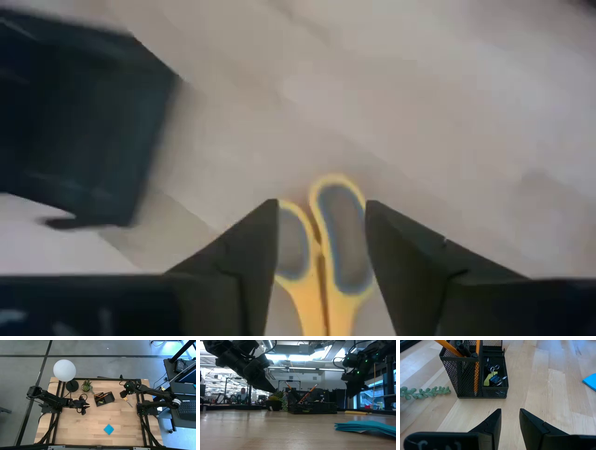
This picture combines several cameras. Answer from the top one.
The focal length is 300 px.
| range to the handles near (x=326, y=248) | 17.3 cm |
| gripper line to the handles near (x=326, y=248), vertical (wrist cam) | down: 4.9 cm |
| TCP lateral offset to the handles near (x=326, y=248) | right: 0.6 cm |
